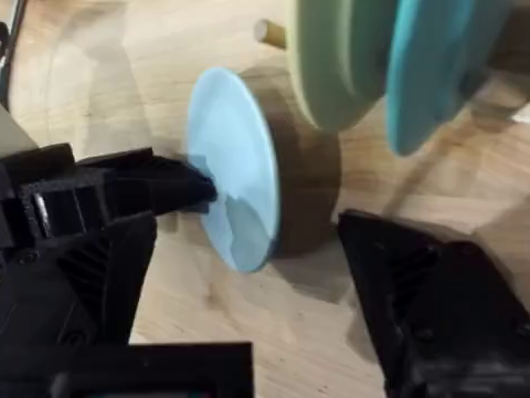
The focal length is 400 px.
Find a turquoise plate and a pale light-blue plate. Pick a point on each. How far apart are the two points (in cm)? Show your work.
Turquoise plate: at (440, 55), depth ≈ 8.2 cm
Pale light-blue plate: at (235, 176), depth ≈ 22.4 cm
Gap across the image ≈ 4.9 cm
Depth gap = 22.4 − 8.2 = 14.2 cm
Distance = √(gap across the image² + depth gap²) = √(4.9² + 14.2²) = 15.0 cm
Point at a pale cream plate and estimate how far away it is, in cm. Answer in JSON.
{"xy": [340, 55], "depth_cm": 10.1}
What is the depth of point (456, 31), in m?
0.079
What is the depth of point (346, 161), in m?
0.206
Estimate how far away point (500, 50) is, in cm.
15.6
